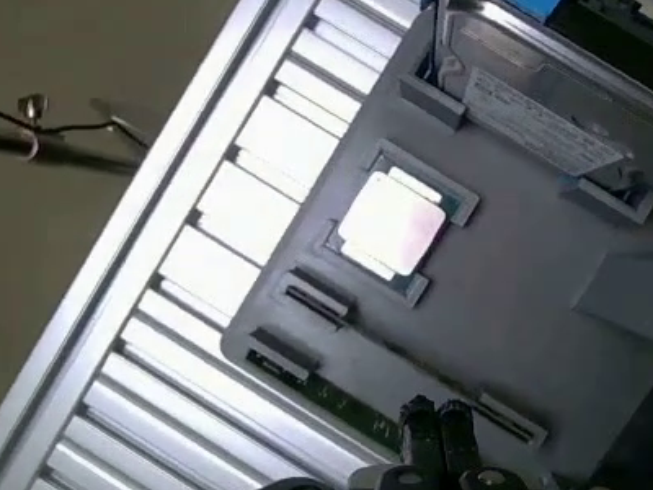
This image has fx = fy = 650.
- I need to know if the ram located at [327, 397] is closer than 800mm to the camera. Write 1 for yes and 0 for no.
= 1
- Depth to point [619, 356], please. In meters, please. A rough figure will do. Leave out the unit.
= 0.31
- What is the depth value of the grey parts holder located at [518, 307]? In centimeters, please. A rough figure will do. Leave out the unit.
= 31
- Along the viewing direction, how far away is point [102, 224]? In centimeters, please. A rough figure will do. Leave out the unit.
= 123
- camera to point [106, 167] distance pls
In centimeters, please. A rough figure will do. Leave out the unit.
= 69
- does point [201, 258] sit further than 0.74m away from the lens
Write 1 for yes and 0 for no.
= 0
